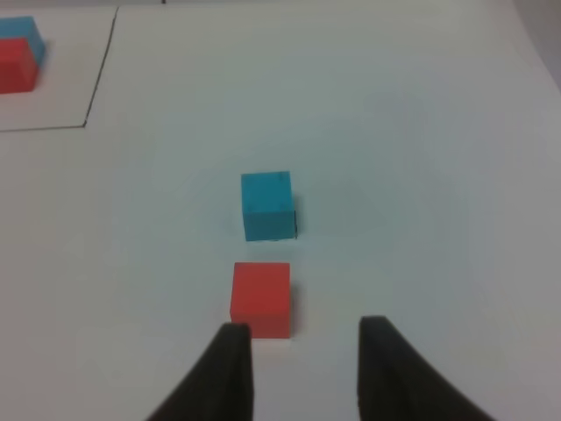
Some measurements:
Query: how far left-right is the blue cube at (269, 204) relative to the hand
Result: 0.4 in to the left
Query: Is the arm lined up on the red cube at (260, 299), give or take 2 in? Answer yes or no.
Result: no
Query: How far ahead along the tool axis is the blue cube at (269, 204) from the TCP?
Result: approx. 11.3 in
Query: How much does the wrist need to advance for the fingertips to be even with the red cube at (260, 299)?
Result: approx. 8.5 in
